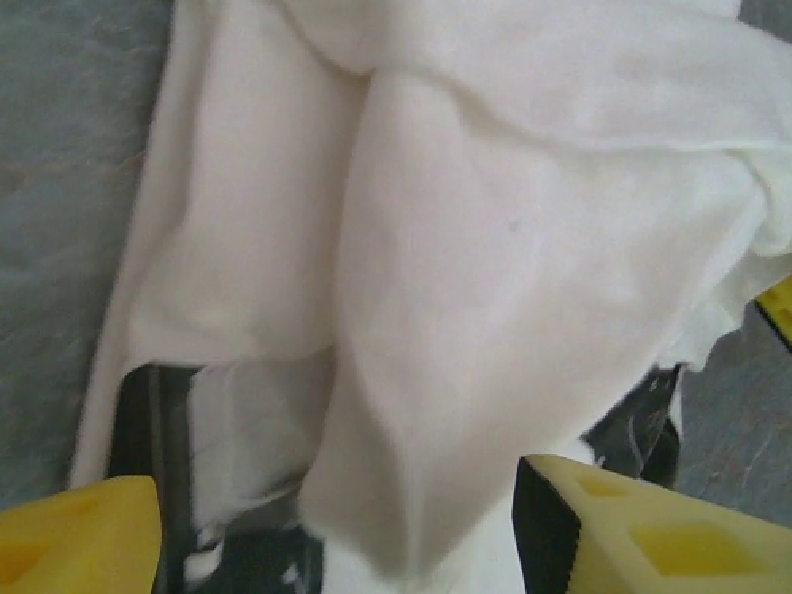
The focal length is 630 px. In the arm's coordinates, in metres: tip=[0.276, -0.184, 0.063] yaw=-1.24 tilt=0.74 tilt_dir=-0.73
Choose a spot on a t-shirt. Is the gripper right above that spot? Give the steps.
T-shirt: at (462, 289)
Where the gripper would land: (222, 421)
Error right in the picture ≈ 0.036 m
Error up in the picture ≈ 0.026 m
Picture right, in the arm's axes = (cos(yaw), sin(yaw)) = (cos(-1.24), sin(-1.24)) = (0.325, -0.946)
Picture up, in the arm's axes = (-sin(yaw), cos(yaw)) = (0.946, 0.325)
Move = error right × picture right + error up × picture up = 0.036 × (0.325, -0.946) + 0.026 × (0.946, 0.325) = (0.036, -0.026) m
Target = tip + move = (0.276, -0.184) + (0.036, -0.026) = (0.312, -0.210) m
Distance to move = √(0.036² + (-0.026)²) = 0.044 m
Lined up (within 0.02 m)? 0.044 ≥ 0.02, so no
